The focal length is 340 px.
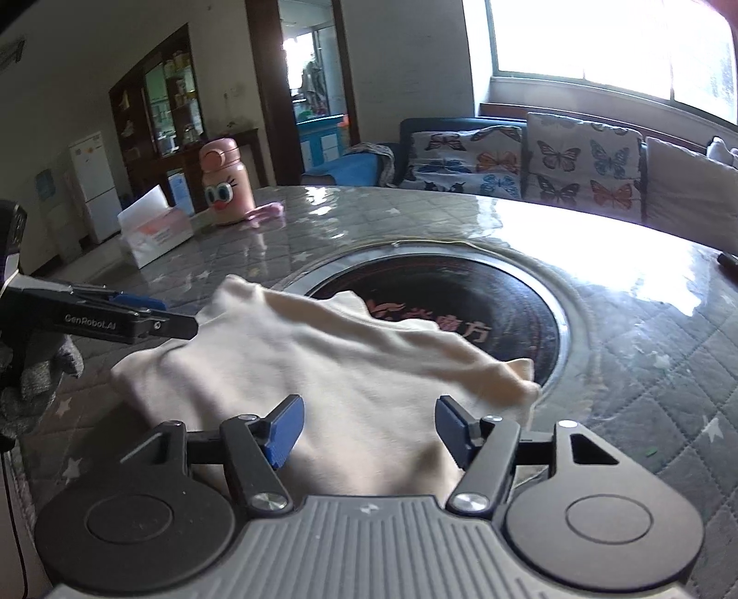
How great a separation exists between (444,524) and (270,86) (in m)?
2.965

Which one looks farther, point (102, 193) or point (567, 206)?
point (102, 193)

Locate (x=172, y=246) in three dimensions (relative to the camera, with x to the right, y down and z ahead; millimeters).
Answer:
(-334, -124, 505)

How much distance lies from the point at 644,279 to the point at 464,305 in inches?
8.72

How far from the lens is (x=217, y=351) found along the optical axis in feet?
0.764

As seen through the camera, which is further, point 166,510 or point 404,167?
point 404,167

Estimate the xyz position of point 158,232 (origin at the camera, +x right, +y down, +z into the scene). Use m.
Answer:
(-0.346, -0.143, 0.475)

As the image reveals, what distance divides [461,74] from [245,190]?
1.686 metres

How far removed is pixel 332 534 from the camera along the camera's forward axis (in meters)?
0.048

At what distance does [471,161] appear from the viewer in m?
1.527

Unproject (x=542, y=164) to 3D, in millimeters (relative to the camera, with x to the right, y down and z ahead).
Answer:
(835, -748, 1377)

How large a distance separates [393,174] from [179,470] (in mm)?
1815

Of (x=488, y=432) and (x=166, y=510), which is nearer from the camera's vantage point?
(x=166, y=510)

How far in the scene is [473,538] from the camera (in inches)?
1.80

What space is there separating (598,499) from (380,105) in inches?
89.54

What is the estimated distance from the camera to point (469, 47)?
1392 mm

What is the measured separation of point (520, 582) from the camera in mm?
35

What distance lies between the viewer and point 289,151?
8.586 feet

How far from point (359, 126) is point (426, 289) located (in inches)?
83.31

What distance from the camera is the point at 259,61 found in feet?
6.628

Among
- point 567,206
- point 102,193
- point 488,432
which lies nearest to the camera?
point 488,432

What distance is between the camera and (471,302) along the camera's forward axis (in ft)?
0.945

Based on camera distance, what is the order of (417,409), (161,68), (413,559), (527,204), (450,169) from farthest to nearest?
1. (161,68)
2. (450,169)
3. (527,204)
4. (417,409)
5. (413,559)
